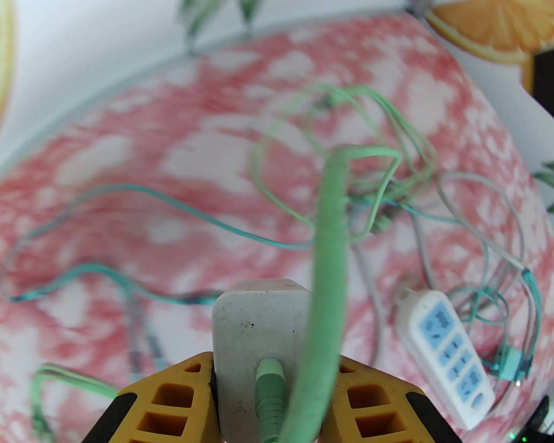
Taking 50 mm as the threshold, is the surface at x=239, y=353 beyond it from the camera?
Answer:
yes
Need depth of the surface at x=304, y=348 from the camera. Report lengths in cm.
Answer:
That's 7.5 cm.
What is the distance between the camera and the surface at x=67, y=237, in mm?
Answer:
Depth: 215 mm.
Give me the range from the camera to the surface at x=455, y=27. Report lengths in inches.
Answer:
Close to 13.5 in.
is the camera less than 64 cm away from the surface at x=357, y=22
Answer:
yes
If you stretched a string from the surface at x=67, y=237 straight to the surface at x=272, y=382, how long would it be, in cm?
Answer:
approx 23.6 cm
